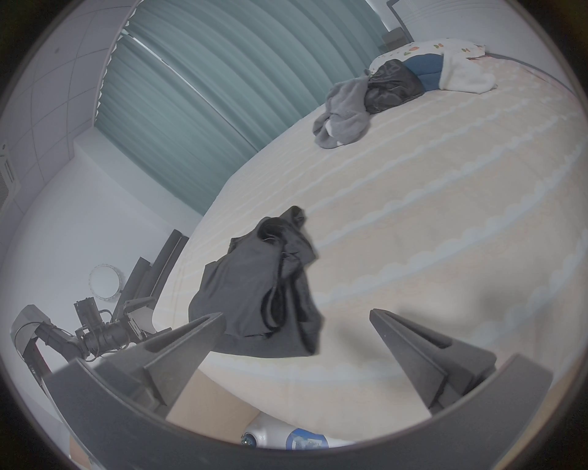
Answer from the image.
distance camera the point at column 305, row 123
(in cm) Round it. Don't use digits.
Eighty-three centimetres
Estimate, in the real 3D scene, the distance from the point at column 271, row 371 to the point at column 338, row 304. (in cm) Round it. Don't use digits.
Eleven centimetres
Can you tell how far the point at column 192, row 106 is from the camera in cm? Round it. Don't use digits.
One hundred nineteen centimetres
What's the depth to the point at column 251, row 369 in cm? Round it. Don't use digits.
Sixteen centimetres
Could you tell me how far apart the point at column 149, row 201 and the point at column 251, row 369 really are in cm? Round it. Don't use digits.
Two hundred seventy-eight centimetres
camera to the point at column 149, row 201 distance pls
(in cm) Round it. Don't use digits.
One hundred eighty-three centimetres
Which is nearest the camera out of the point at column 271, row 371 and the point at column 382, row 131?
The point at column 271, row 371
